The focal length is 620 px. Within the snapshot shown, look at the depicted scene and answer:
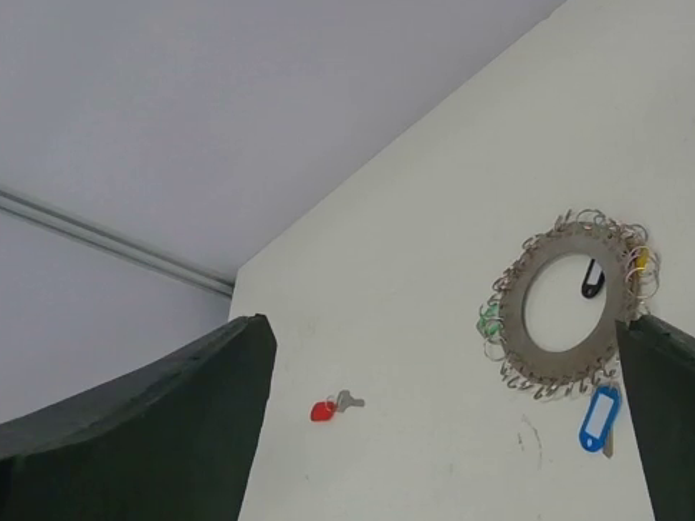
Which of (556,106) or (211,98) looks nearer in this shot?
(556,106)

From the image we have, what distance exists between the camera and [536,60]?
0.65 metres

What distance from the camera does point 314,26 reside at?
0.73m

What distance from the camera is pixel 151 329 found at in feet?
3.50

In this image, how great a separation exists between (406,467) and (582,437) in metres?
0.20

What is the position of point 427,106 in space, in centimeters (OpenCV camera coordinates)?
(10.7, -20.4, 80.9)

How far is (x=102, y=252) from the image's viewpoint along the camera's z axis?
42.37 inches

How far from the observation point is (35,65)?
818 millimetres

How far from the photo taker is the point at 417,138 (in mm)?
803

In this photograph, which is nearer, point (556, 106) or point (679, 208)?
point (679, 208)

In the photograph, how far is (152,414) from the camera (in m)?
0.10

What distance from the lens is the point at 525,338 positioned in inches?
20.04

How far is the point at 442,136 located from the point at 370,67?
12.4 cm

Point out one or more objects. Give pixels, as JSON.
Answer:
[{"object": "keyring", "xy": [572, 309]}]

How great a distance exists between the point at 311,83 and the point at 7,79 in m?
0.37

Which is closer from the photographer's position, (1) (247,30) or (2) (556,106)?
(2) (556,106)

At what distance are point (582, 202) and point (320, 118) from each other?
430 mm

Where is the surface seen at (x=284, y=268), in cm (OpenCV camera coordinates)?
(-9.3, 1.2, 98.1)
